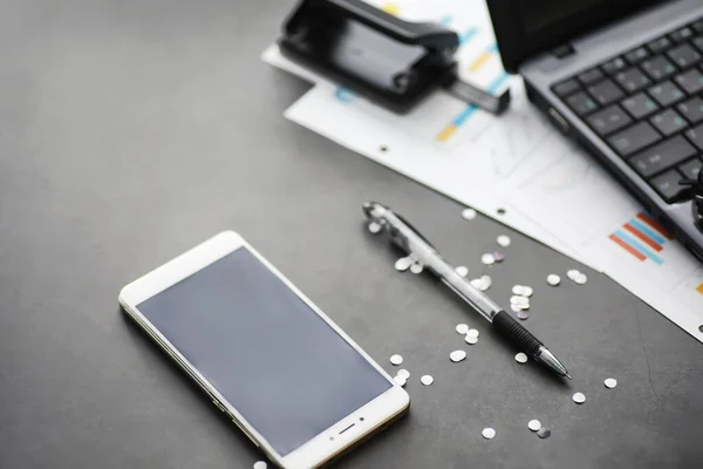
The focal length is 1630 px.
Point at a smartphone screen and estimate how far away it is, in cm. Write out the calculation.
Pixel: (264, 351)
Endpoints: (172, 285), (353, 412)
Size in the image = sqrt((353 - 172)**2 + (412 - 285)**2) = 221 px
Real size ~ 10.8 cm
Depth = focal length * real size / size in the image = 1630 * 10.8 / 221 = 79.7 cm
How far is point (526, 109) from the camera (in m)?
0.929
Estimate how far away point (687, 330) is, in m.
0.810
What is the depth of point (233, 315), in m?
0.814
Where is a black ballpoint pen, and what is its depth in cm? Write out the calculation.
Pixel: (457, 284)
Endpoints: (366, 202), (570, 378)
Size in the image = sqrt((570 - 366)**2 + (378 - 202)**2) = 269 px
Real size ~ 13.8 cm
Depth = focal length * real size / size in the image = 1630 * 13.8 / 269 = 83.6 cm
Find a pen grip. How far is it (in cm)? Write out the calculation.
Pixel: (516, 333)
Endpoints: (495, 315), (537, 351)
Size in the image = sqrt((537 - 495)**2 + (351 - 315)**2) = 55 px
Real size ~ 2.7 cm
Depth = focal length * real size / size in the image = 1630 * 2.7 / 55 = 80.0 cm
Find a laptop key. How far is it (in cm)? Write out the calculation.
Pixel: (662, 156)
Endpoints: (633, 167), (691, 145)
Size in the image = sqrt((691 - 633)**2 + (167 - 145)**2) = 62 px
Real size ~ 3.3 cm
Depth = focal length * real size / size in the image = 1630 * 3.3 / 62 = 86.8 cm
